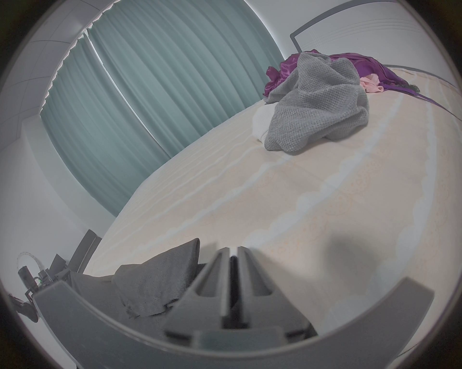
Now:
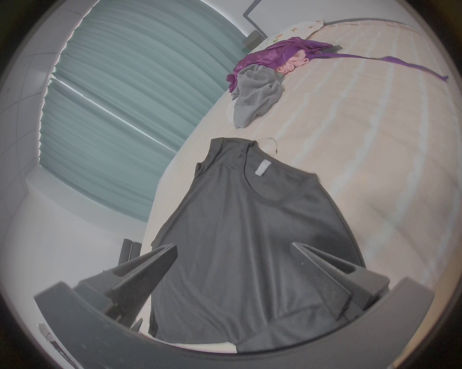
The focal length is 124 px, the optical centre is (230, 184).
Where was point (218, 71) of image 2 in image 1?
[245, 86]
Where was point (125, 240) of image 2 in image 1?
[89, 231]
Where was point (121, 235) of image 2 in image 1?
[87, 224]
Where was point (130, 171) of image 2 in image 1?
[117, 159]
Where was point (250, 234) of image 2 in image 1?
out of view
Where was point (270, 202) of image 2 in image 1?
out of view
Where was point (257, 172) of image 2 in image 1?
out of view
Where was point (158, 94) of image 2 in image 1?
[174, 88]
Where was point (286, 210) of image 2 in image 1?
out of view
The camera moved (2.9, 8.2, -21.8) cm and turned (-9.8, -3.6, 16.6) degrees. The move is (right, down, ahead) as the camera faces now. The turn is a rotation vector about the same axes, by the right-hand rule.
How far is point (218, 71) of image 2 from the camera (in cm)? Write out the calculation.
In image 1: (245, 86)
Lens distortion: too large to triangulate
Depth by eye ≈ 110.3 cm
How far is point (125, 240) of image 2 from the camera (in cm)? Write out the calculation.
In image 1: (89, 231)
Lens distortion: too large to triangulate
Depth by eye ≈ 163.1 cm
